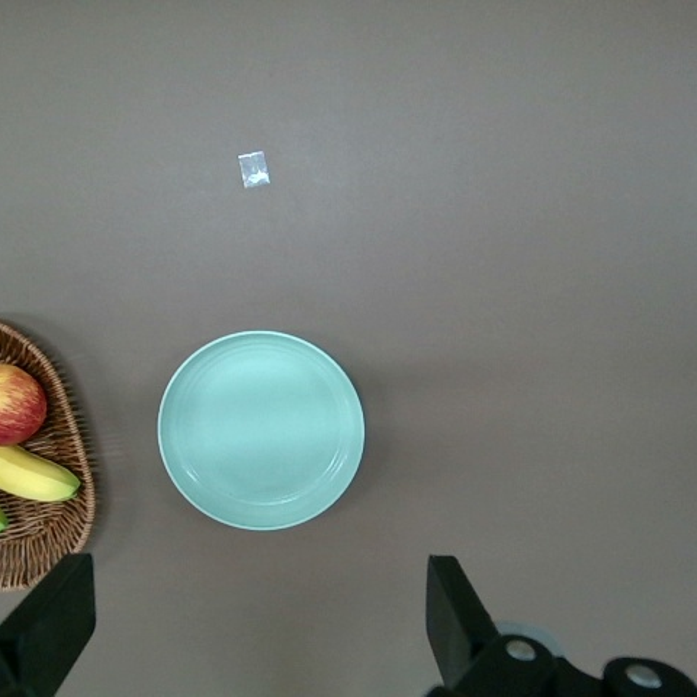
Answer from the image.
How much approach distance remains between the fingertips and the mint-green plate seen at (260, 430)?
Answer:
39.2 centimetres from the fingertips.
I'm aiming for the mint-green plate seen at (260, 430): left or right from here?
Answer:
I'd say left.
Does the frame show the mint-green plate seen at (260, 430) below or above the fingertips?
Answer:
The mint-green plate seen at (260, 430) appears above the fingertips in the frame.
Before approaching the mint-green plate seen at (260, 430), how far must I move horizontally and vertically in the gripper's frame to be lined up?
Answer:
Move 2.7 centimetres left and 4.7 centimetres down.
